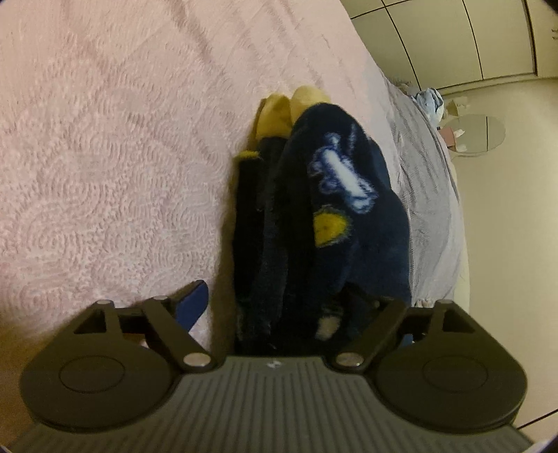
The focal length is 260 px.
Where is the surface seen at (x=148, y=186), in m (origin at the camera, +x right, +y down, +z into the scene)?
(-0.063, -0.020, 0.122)

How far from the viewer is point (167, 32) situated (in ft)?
0.454

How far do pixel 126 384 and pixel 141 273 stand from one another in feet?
0.234

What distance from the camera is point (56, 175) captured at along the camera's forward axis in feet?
0.268

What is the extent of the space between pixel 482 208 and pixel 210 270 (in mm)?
1681

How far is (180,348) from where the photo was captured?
0.216 feet

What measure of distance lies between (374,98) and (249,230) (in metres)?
0.639

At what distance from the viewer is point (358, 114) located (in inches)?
17.66

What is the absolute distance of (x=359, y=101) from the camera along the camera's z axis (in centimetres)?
47.7

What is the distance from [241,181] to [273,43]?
194 millimetres

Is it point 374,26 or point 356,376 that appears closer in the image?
point 356,376

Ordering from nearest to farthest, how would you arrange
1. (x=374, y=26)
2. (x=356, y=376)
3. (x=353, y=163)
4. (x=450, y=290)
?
(x=356, y=376) < (x=353, y=163) < (x=450, y=290) < (x=374, y=26)

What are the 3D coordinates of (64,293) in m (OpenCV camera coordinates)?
(-0.084, 0.027, 0.078)

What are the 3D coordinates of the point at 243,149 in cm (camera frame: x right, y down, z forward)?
(-2.2, -5.6, 18.7)

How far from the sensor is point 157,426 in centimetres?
3.7

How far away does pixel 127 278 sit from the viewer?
104 mm

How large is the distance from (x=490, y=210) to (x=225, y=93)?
1.670 meters

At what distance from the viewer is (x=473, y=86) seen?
1.572m

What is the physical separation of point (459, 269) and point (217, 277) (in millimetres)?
1122

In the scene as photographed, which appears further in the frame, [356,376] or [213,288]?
[213,288]

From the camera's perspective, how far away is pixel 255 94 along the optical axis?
20.9 cm

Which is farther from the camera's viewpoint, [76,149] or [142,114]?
[142,114]

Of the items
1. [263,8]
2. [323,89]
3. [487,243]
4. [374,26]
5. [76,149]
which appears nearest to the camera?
[76,149]
